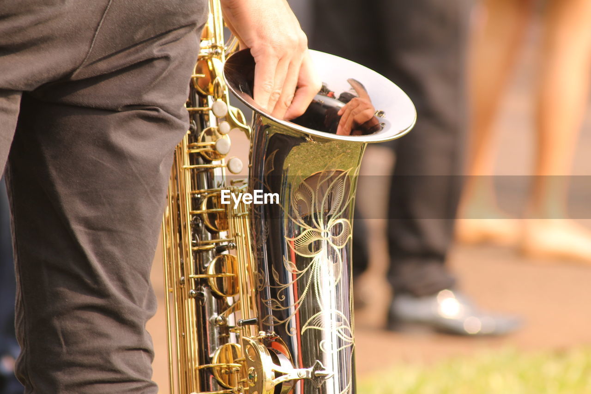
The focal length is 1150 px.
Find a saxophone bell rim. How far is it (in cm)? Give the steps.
Location: (335, 79)
Opposite edges: (223, 70), (415, 111)
Size in pixels = √((415 - 223)² + (111 - 70)²) = 196 px
True size ≈ 18.5 cm
Distance = focal length · true size / size in pixels = 1150 · 18.5 / 196 = 108.5 cm
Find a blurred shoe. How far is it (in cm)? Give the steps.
Location: (447, 315)
Opposite edges: (389, 309), (521, 324)
Size in pixels = √((521 - 389)² + (324 - 309)²) = 133 px
True size ≈ 22.5 cm
Distance = focal length · true size / size in pixels = 1150 · 22.5 / 133 = 194.5 cm
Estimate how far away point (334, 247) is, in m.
1.047
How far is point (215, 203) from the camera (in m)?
1.115
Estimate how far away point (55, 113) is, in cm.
86.7
